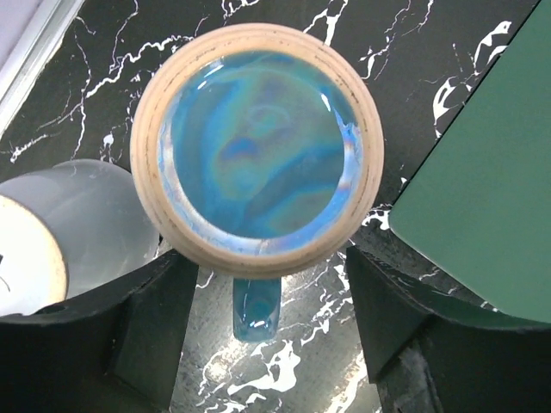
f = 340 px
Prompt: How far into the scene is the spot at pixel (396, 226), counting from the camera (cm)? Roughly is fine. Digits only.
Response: 23

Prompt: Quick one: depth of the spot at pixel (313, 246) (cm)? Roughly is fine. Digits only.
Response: 11

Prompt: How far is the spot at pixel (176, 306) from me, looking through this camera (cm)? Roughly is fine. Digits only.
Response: 12

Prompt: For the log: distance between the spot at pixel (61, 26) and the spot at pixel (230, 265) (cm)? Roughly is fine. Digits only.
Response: 19

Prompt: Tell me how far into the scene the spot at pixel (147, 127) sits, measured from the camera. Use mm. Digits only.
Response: 100

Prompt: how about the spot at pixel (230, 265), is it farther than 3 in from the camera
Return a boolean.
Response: true

